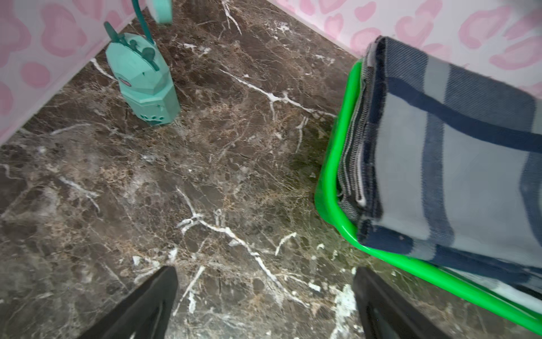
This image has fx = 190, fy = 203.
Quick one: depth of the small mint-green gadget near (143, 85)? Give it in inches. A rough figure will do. About 8 inches.
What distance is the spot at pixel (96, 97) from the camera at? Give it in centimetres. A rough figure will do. Depth: 27 centimetres.
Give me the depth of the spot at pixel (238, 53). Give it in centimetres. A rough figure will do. Maybe 35 centimetres.
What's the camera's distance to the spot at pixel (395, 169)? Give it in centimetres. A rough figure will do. I'd say 20 centimetres.
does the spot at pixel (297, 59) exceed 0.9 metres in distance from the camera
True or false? False.
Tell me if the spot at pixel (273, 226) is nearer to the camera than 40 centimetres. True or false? True.
